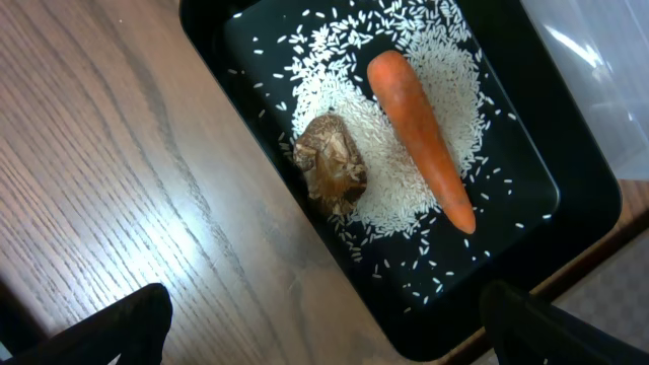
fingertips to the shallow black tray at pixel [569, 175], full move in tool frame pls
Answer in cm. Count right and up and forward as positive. (18, -3, 15)
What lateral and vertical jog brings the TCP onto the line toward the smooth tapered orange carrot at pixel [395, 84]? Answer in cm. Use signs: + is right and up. (4, 4)
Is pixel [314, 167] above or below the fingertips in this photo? above
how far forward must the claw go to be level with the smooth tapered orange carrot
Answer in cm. 14
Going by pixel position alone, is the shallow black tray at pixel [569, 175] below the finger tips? no
